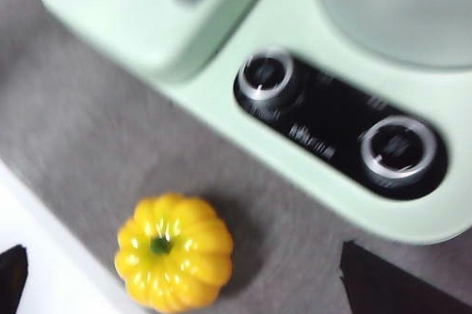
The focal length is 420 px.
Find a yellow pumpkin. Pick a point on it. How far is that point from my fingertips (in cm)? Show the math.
Where the fingertips would meet: at (187, 257), depth ≈ 12.3 cm
Yellow pumpkin: at (172, 258), depth ≈ 27.7 cm
Forward = object depth - fingertip depth = 27.7 - 12.3 = 15.4 cm
Right of the fingertips ≈ -0.8 cm
Down from the fingertips ≈ 3.7 cm
Straight-line distance = √(forward² + right² + down²) = √(15.4² + (-0.8)² + 3.7²) = 15.9 cm
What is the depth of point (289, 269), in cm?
29.3
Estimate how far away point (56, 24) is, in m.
0.448
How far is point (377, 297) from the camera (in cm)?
10.1
